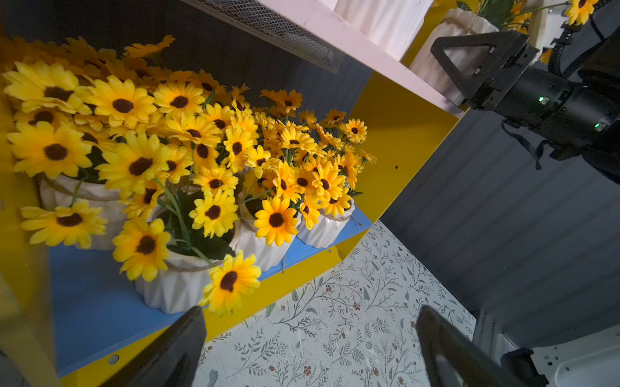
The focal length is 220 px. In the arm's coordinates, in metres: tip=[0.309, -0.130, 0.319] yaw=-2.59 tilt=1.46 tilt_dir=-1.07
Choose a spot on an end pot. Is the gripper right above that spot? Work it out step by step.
End pot: pixel (427, 62)
Spot straight below the gripper: below the image
Offset right in the image ~ 0.118 m
Offset up in the image ~ 0.288 m
Image right, in the arm's axes = (cos(yaw), sin(yaw)) = (cos(-2.59), sin(-2.59)) = (-0.852, -0.524)
Image up, in the arm's axes = (-sin(yaw), cos(yaw)) = (0.524, -0.852)
Move = offset right * image right + offset up * image up = 0.118 * (-0.852, -0.524) + 0.288 * (0.524, -0.852) = (0.050, -0.307) m
Goal = tip + move = (0.309, -0.130) + (0.050, -0.307) = (0.359, -0.437) m
Length of the move = sqrt(0.050**2 + (-0.307)**2) = 0.311 m
Lined up (within 0.02 m)? 0.311 >= 0.02, so no
